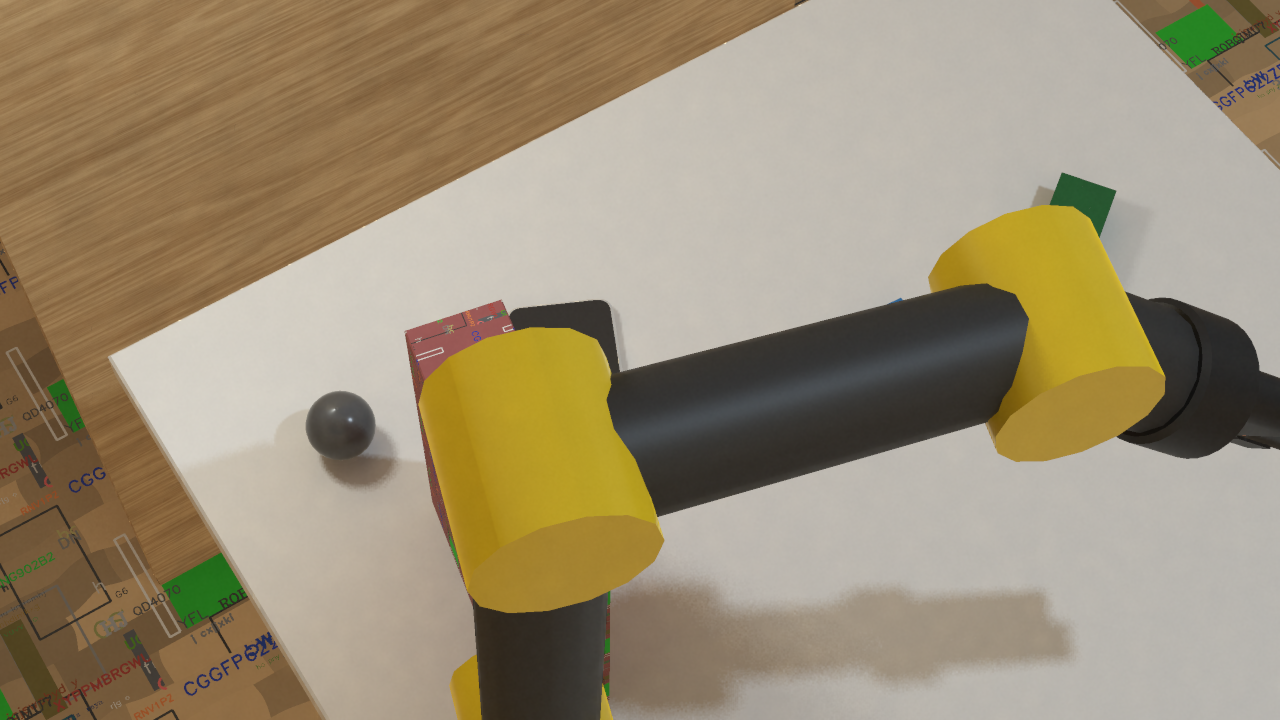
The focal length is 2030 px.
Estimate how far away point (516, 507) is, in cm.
76.1
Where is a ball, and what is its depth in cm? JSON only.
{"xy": [340, 425], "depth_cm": 129.3}
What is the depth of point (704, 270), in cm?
140.7
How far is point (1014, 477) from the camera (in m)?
1.329
